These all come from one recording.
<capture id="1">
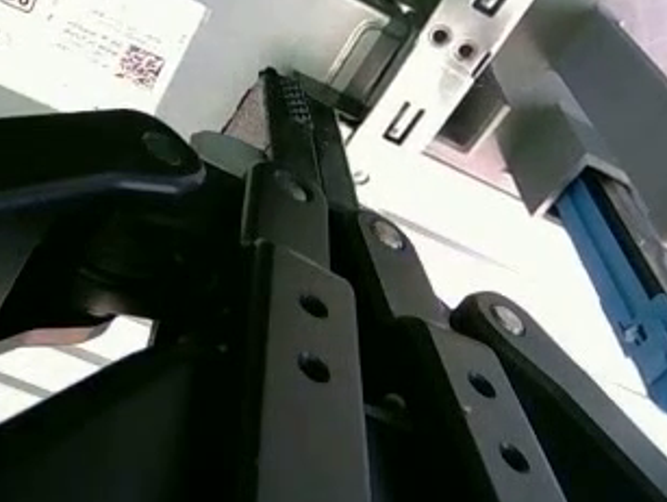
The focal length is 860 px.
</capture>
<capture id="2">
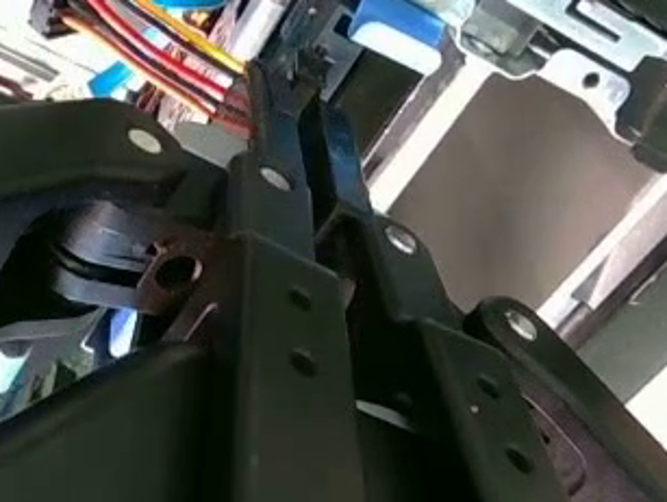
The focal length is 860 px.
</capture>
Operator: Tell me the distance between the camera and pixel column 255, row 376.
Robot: 7.8 cm
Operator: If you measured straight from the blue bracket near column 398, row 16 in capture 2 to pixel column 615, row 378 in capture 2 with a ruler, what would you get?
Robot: 8.8 cm
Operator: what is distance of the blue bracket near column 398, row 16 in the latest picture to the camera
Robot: 15.1 cm
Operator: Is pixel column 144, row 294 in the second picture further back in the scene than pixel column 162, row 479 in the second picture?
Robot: yes
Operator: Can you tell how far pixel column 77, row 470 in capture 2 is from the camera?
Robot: 6.9 cm
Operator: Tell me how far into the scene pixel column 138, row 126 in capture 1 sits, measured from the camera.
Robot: 11.4 cm
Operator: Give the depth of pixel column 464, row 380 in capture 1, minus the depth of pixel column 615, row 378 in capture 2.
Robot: -9.0 cm
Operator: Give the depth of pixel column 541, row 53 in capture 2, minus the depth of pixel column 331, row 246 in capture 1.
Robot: 3.7 cm
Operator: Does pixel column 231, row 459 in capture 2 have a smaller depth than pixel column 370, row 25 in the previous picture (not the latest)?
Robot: yes
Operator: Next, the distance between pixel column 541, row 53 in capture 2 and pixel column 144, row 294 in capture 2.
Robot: 9.1 cm
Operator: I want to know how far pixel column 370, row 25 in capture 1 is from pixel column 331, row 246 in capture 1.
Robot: 9.8 cm
